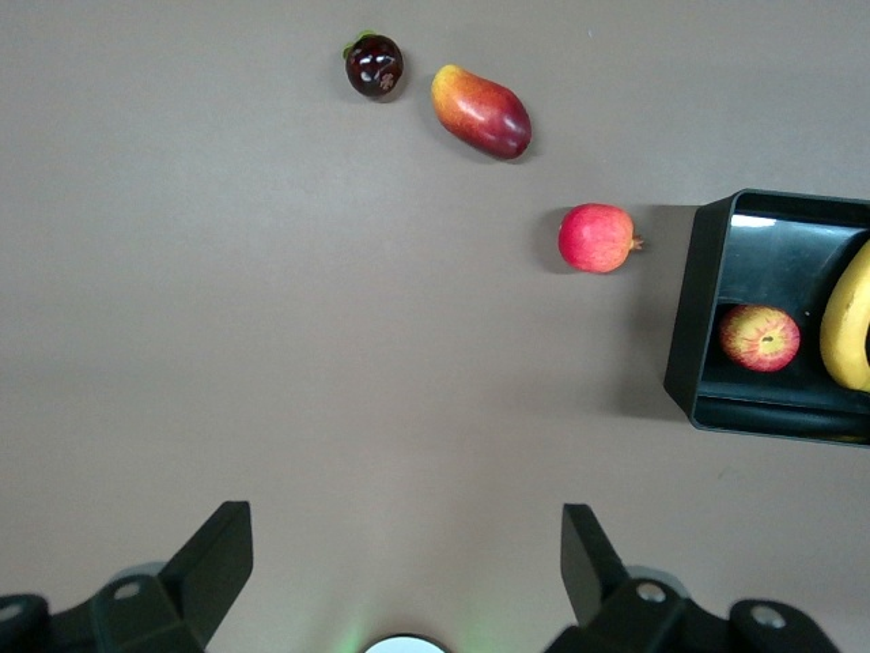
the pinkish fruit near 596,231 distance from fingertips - 17.5 inches
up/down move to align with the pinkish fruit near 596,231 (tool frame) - 5.2 inches up
